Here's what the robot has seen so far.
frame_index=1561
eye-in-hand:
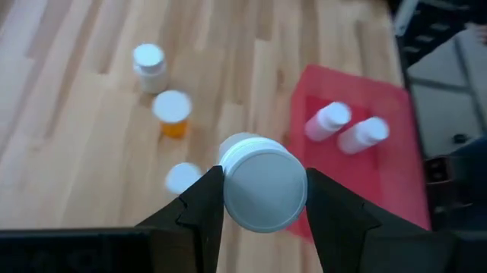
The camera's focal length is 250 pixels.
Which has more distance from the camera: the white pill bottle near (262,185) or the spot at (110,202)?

The spot at (110,202)

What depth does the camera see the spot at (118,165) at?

331 millimetres

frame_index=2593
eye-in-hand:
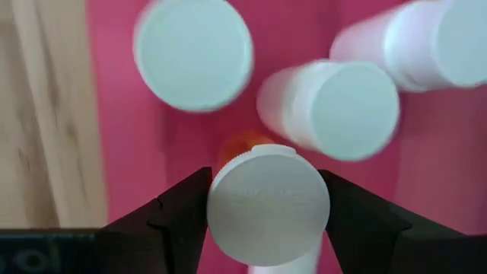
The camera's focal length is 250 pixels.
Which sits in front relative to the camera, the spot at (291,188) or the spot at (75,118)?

The spot at (291,188)

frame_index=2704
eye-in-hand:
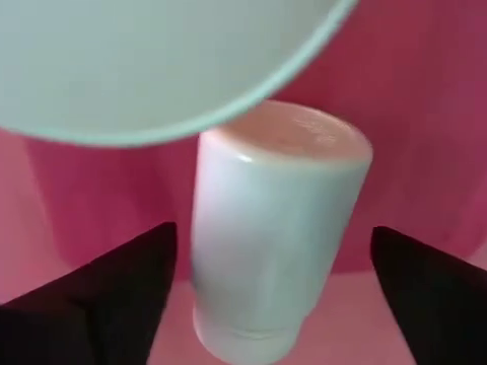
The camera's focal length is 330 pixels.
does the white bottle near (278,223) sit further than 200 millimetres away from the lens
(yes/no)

No

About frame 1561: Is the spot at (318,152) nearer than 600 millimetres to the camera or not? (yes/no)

Yes

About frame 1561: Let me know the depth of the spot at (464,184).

391 millimetres

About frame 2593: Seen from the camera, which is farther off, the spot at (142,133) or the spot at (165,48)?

The spot at (142,133)

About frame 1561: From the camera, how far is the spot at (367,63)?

501 millimetres

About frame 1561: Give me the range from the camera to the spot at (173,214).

66 millimetres

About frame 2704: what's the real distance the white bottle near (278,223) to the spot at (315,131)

27 millimetres

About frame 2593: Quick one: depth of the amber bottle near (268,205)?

83 millimetres

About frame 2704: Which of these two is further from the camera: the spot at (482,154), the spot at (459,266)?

The spot at (482,154)

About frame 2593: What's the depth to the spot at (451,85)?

94 millimetres

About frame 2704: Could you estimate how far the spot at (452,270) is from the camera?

72 millimetres

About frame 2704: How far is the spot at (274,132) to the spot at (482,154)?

82 millimetres

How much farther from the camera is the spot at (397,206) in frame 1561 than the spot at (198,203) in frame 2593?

291 millimetres

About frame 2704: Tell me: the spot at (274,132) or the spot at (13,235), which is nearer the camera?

The spot at (274,132)

